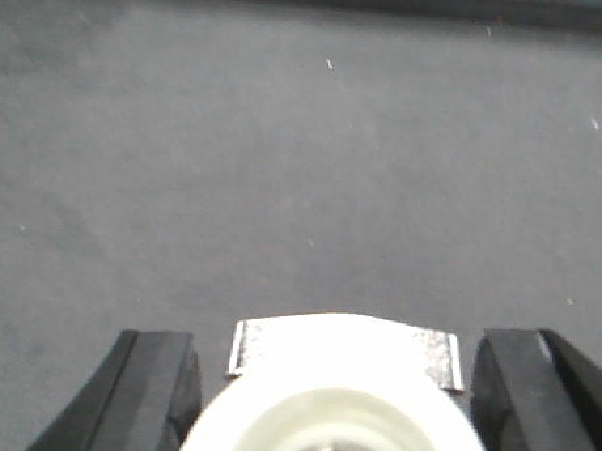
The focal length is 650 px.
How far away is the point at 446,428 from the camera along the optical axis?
0.296 ft

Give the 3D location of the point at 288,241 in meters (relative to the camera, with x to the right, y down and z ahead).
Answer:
(-0.011, 0.014, 0.592)

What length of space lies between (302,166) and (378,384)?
0.569 metres

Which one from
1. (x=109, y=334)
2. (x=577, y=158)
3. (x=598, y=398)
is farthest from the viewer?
(x=577, y=158)

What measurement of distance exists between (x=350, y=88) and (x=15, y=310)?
417 mm

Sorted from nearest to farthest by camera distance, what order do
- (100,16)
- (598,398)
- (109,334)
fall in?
(598,398) → (109,334) → (100,16)

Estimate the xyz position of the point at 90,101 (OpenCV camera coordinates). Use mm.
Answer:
(-230, -137, 722)

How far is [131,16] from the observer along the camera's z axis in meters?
0.833

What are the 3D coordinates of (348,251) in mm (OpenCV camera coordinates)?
(43, 24, 583)

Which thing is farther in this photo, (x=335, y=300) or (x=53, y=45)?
(x=53, y=45)

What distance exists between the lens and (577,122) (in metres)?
0.700

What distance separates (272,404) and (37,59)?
77.3 cm

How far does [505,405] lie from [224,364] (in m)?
0.429

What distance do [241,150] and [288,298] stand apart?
0.194m

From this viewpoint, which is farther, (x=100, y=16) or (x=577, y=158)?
(x=100, y=16)

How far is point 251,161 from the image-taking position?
0.663 m

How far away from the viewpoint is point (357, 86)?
0.743m

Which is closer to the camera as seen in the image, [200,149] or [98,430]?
[98,430]

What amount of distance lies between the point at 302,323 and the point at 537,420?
0.146 feet

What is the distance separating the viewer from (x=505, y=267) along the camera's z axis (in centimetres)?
57.3

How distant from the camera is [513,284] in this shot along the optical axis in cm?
56.1

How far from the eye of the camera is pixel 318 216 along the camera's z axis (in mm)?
613

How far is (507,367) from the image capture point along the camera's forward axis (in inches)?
3.76
